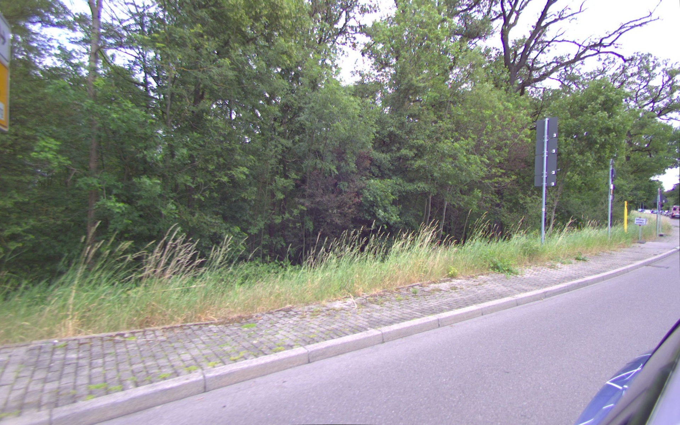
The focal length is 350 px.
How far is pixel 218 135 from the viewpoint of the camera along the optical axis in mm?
9634

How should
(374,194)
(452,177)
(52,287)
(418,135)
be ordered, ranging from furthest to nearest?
(418,135), (452,177), (374,194), (52,287)

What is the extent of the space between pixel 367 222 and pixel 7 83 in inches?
505

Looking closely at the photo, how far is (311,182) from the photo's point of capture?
12.4 m

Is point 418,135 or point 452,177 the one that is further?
point 418,135

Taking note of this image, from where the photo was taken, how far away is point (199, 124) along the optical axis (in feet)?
35.5

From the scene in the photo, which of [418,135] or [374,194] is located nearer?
[374,194]

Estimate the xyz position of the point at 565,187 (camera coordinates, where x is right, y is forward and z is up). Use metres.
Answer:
(13.69, 20.94, 1.19)

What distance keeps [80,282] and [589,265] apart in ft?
43.1

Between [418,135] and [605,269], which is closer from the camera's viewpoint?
[605,269]

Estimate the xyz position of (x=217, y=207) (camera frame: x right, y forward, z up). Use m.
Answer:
(-3.62, 10.85, 0.05)

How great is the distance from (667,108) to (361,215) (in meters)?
48.1

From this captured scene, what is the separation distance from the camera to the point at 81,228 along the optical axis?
992cm

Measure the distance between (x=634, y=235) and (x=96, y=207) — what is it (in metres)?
20.3

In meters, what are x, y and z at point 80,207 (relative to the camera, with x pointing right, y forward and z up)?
(-7.31, 10.09, 0.02)

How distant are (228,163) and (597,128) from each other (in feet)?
60.4

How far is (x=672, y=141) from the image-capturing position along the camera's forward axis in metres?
39.3

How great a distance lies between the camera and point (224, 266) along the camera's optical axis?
10978mm

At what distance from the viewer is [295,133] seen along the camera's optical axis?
47.4 feet

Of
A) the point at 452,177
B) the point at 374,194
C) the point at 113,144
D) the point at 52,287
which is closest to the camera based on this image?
the point at 52,287

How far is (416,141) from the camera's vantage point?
1449cm

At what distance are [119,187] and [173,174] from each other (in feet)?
5.52

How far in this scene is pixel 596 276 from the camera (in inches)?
307
